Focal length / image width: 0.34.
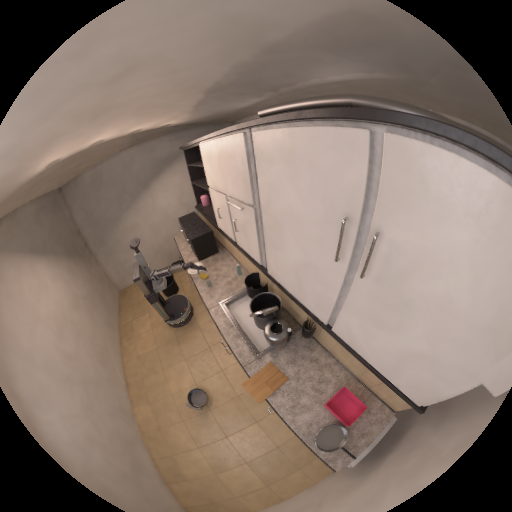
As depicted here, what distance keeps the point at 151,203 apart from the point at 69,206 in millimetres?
2003

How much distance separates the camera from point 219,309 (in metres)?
1.884

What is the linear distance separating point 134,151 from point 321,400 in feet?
15.131

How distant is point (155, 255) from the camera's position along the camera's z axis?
3771 mm

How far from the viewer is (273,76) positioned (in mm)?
743

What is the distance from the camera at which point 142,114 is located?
91.7 centimetres

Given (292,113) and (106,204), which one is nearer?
(292,113)

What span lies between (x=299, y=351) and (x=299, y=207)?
126.2 centimetres

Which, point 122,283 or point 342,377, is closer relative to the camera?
point 342,377

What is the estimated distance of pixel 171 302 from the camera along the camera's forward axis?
9.294 feet

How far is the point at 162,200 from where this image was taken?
3.279 meters

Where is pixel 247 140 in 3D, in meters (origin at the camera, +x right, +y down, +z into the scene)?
(-0.059, -0.805, 1.021)

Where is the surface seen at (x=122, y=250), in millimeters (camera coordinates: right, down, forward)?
(-3101, -128, 3190)

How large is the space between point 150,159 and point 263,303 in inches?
135.47

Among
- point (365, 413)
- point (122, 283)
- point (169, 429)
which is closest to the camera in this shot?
point (365, 413)

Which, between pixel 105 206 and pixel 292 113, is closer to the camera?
pixel 292 113

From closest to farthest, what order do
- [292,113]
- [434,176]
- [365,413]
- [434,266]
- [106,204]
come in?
1. [434,176]
2. [434,266]
3. [292,113]
4. [365,413]
5. [106,204]

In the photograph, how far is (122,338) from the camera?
2.453 meters

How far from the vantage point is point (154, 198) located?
3.149 metres

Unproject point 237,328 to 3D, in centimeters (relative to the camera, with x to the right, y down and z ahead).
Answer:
(-18.9, 74.2, 166.1)

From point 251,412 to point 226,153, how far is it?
288.6cm

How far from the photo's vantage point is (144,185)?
113.46 inches

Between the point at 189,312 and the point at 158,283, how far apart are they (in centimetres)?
79.0
